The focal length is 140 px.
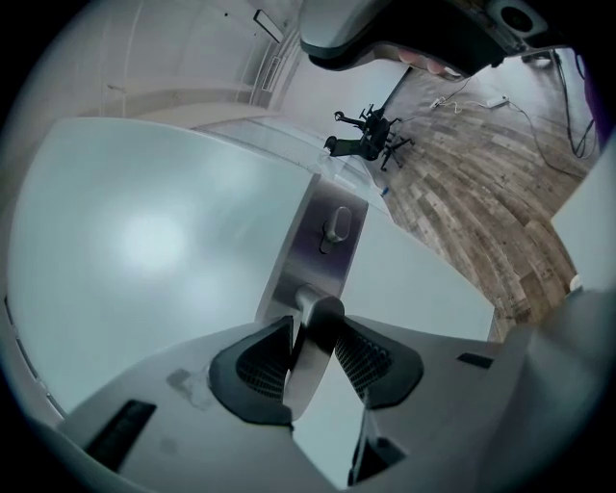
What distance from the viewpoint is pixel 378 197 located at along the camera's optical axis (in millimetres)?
1824

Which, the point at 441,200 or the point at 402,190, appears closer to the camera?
the point at 441,200

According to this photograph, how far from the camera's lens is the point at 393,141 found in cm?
189.4

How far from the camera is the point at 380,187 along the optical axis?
208.6 cm

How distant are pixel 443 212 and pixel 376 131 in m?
1.59

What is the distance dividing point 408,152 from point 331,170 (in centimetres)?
117.0

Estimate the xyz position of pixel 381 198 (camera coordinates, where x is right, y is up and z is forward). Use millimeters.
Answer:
(996, 644, 1869)

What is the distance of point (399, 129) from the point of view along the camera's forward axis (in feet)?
6.29

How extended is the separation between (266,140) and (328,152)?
3.934 feet

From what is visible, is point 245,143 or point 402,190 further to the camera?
point 402,190

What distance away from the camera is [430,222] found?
100.2 cm

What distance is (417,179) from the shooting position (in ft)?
4.30

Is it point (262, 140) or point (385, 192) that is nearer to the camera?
point (262, 140)

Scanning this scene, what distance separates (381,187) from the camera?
2053 millimetres

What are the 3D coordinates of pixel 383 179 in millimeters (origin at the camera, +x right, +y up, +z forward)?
(1167, 1043, 2067)

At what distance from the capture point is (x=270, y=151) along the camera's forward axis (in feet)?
4.06

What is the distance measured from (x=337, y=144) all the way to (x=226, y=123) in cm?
162.8

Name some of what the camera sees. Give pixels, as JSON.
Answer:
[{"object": "metal lock plate", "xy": [322, 245]}, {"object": "silver lever handle", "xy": [313, 337]}]
